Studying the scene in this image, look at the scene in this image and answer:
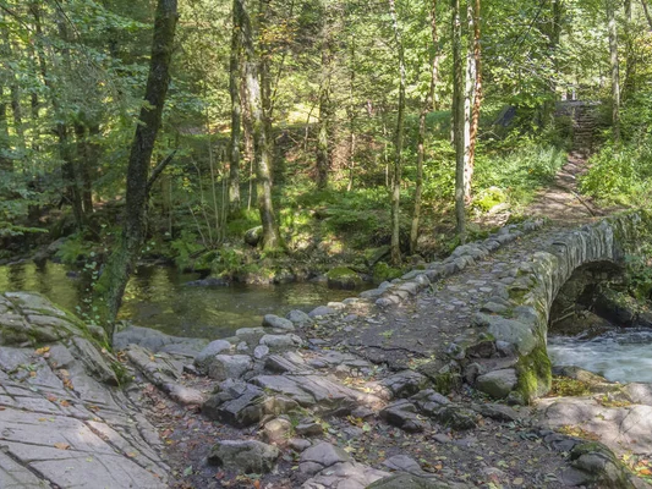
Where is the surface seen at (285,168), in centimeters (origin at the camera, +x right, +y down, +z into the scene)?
(-189, -360, 2312)

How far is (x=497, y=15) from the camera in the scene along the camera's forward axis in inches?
594

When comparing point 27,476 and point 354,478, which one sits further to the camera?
point 354,478

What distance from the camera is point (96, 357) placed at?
4.22 m

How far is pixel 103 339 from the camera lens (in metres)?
4.91

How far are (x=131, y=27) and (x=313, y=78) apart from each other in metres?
12.1

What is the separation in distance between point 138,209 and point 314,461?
3.56 m

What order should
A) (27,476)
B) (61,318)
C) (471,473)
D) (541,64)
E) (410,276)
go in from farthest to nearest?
(541,64) > (410,276) > (61,318) > (471,473) > (27,476)

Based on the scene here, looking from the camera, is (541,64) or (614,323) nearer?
(614,323)

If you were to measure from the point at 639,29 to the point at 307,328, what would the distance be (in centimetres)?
2017

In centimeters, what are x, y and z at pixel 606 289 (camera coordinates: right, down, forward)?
(711, 113, 1219)

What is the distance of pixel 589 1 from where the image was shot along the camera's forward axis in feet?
57.1

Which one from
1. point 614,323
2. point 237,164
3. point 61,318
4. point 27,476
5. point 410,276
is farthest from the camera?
point 237,164

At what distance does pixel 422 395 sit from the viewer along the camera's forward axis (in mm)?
4565

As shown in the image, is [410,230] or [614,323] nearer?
[614,323]

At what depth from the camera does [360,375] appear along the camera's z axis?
504 centimetres

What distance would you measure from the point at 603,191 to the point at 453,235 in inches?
199

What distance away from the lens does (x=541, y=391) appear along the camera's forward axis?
208 inches

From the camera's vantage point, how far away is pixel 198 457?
3.52 metres

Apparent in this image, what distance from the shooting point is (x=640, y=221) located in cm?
1297

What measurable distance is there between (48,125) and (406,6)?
10.1 meters

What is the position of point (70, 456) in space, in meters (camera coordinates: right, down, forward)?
(-1.46, 1.21, 2.85)

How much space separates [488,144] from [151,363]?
18712 millimetres
